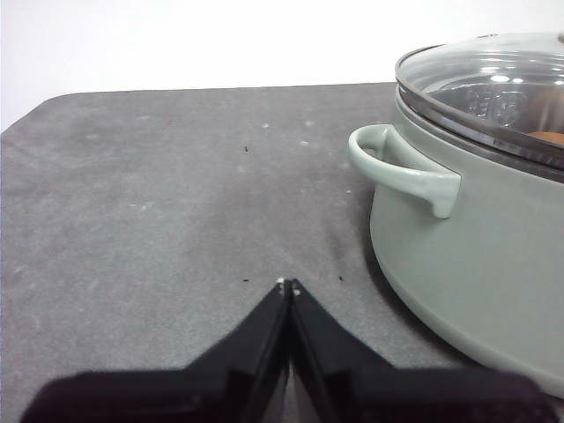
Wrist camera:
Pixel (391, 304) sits 28.2 cm from the camera.
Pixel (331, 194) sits 41.0 cm from the camera.
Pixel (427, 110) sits 20.4 cm from the camera.
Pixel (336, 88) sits 72.1 cm from the camera.
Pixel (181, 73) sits 70.6 cm from the camera.
